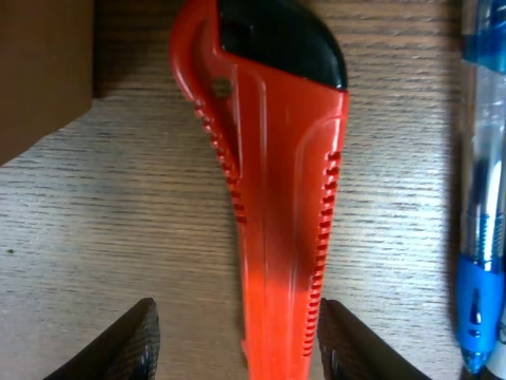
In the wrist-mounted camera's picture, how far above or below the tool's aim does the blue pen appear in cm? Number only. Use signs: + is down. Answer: -7.4
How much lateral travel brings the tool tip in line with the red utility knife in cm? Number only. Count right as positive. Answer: 0.4
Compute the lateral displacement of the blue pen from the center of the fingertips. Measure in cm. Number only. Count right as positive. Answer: 5.1
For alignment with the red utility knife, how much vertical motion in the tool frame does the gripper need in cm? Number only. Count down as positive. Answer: -6.9
